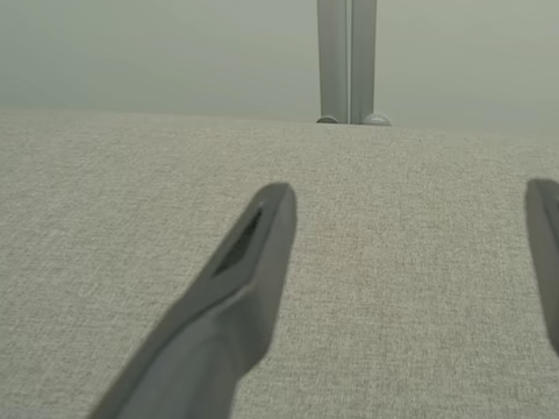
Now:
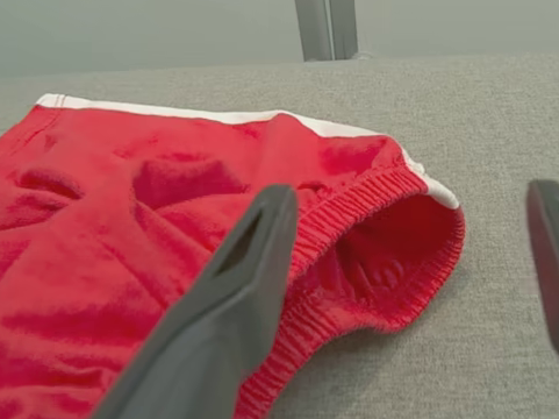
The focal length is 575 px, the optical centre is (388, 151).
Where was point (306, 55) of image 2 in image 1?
[324, 121]
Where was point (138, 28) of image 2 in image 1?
[167, 70]
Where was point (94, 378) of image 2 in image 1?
hidden
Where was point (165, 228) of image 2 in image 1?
hidden
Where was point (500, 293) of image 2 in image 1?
[490, 367]
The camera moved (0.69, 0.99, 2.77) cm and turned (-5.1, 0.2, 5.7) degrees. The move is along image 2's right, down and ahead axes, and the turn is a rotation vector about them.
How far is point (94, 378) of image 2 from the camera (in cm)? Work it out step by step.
In image 1: hidden, so can't triangulate
Depth by eye ~ 12.8 cm
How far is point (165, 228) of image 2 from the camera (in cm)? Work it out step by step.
In image 1: hidden, so can't triangulate
Depth by eye ~ 16.0 cm
